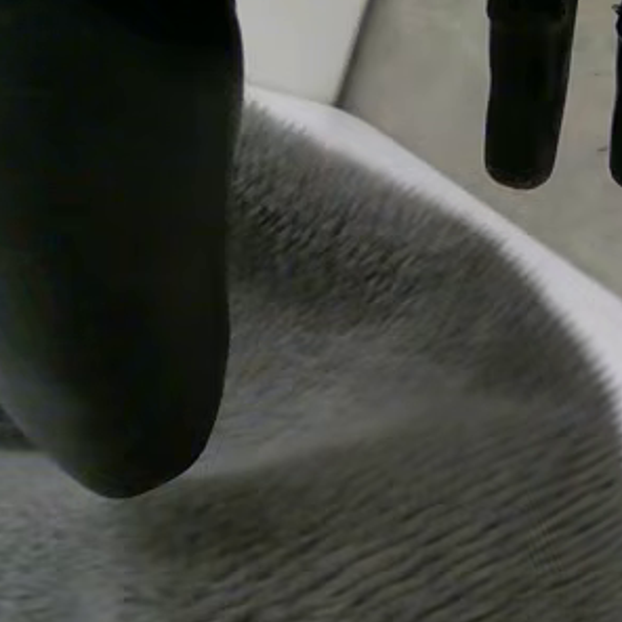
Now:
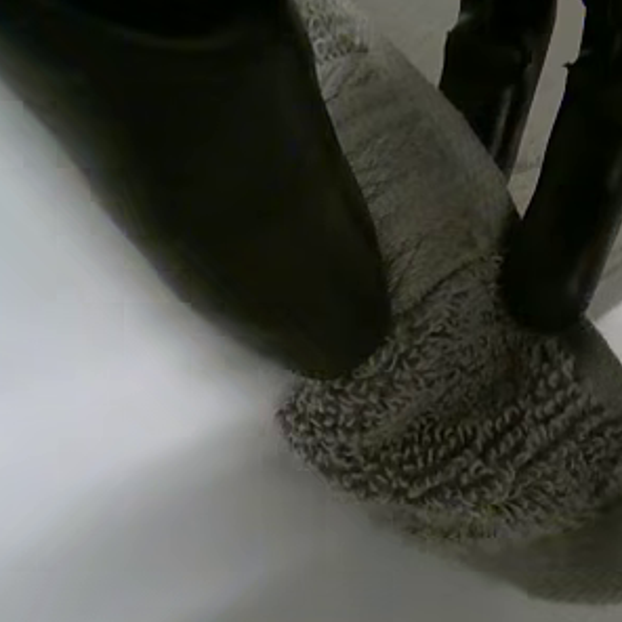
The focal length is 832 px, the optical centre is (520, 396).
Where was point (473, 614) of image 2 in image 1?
out of view
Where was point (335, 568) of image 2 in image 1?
out of view
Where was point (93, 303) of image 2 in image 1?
out of view
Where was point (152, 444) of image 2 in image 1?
out of view
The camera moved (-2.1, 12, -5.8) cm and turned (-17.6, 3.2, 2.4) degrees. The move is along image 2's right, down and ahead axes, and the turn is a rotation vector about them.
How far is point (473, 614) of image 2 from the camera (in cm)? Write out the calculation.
Same point in image 1: out of view, so can't triangulate
Estimated depth ≈ 20.6 cm
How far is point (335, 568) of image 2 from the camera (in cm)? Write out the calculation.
Same point in image 1: out of view, so can't triangulate
Estimated depth ≈ 20.2 cm
